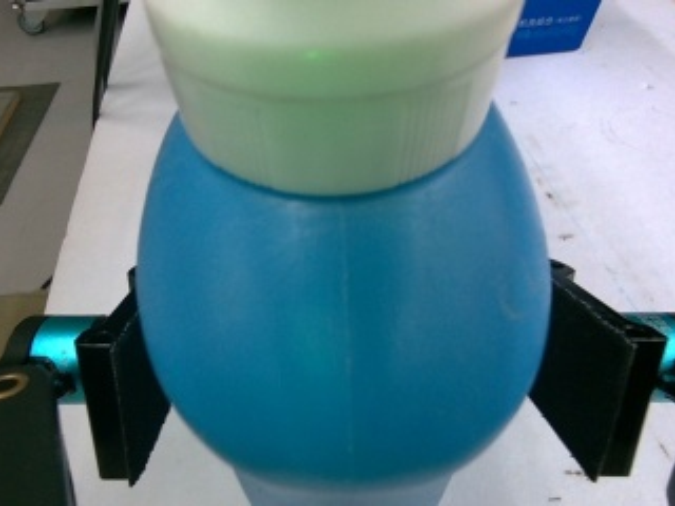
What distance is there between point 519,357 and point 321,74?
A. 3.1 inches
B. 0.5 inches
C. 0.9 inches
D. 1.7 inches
D. 1.7 inches
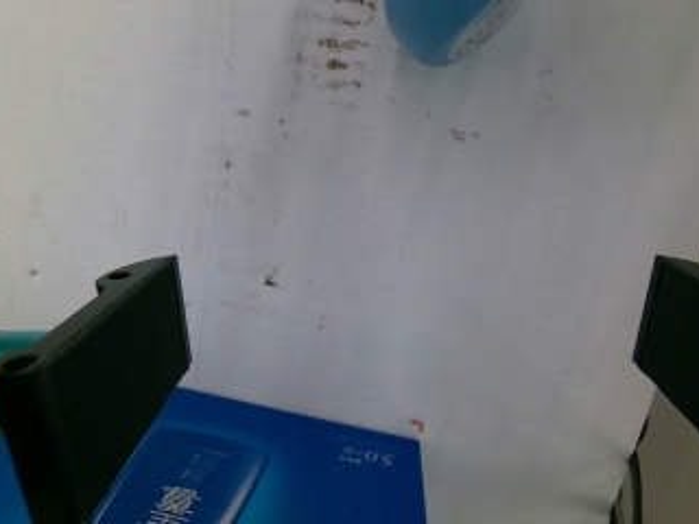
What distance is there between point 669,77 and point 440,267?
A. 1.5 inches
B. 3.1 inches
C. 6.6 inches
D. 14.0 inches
C. 6.6 inches
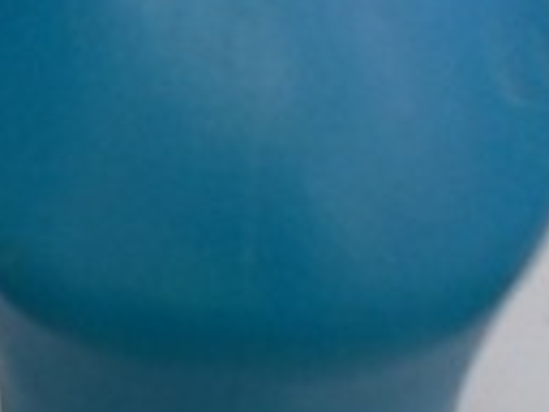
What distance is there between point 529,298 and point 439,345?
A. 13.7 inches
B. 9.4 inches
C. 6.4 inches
B. 9.4 inches
